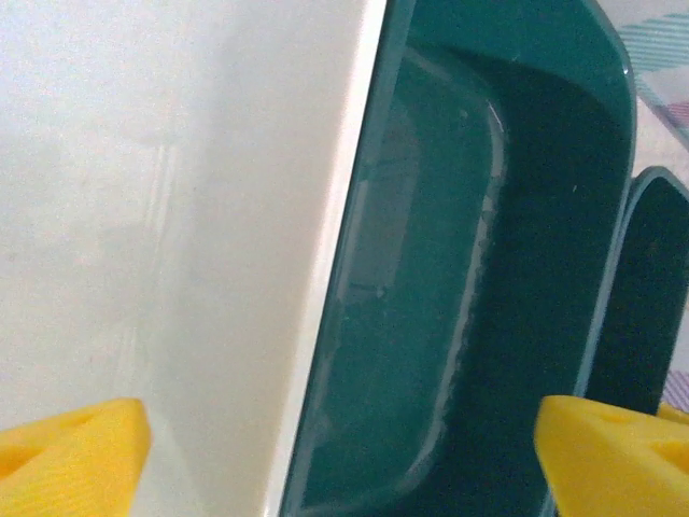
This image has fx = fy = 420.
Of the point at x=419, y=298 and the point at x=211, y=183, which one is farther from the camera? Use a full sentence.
For the point at x=211, y=183 versus the point at x=419, y=298, the deeper object is the point at x=419, y=298.

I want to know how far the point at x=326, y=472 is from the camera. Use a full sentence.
The point at x=326, y=472 is at a depth of 19.5 cm.

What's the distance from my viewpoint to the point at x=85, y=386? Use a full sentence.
In this image, the depth of the point at x=85, y=386 is roughly 12.5 cm.

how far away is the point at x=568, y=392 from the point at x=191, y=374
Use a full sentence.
The actual distance between the point at x=191, y=374 and the point at x=568, y=392 is close to 17.6 cm.

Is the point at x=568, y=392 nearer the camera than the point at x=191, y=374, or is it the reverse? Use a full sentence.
Between the point at x=568, y=392 and the point at x=191, y=374, the one more in the foreground is the point at x=191, y=374.

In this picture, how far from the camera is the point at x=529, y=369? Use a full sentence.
Relative to the camera, the point at x=529, y=369 sits at a depth of 21.7 cm.

